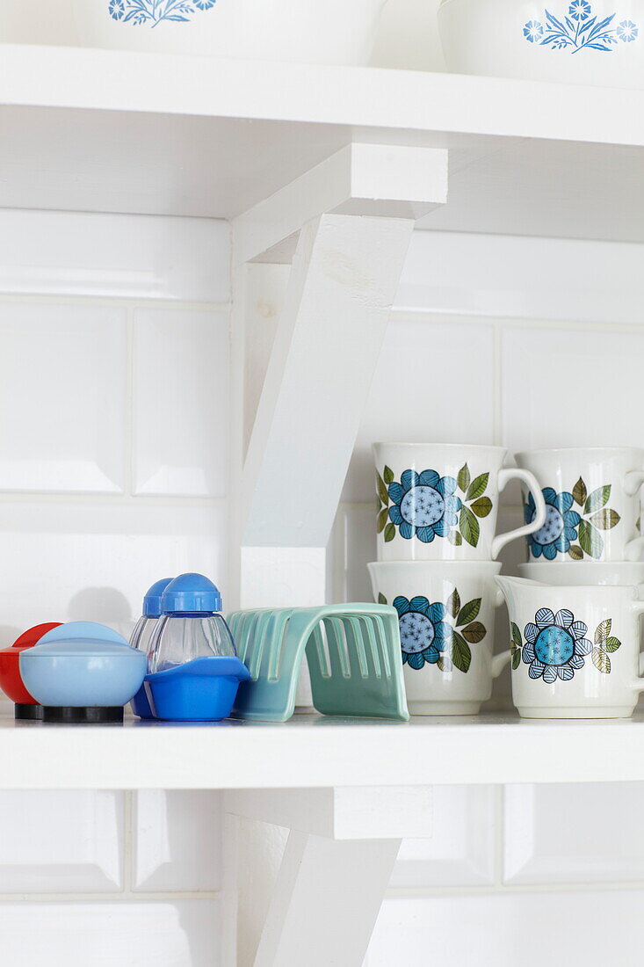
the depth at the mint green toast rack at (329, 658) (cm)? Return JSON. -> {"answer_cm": 108.9}
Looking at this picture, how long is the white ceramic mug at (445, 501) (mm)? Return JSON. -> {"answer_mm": 102}
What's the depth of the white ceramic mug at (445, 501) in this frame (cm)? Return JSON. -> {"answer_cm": 112.2}
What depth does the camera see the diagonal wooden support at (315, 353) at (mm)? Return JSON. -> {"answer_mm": 1034}
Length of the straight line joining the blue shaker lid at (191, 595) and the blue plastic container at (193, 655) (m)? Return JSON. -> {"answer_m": 0.034}
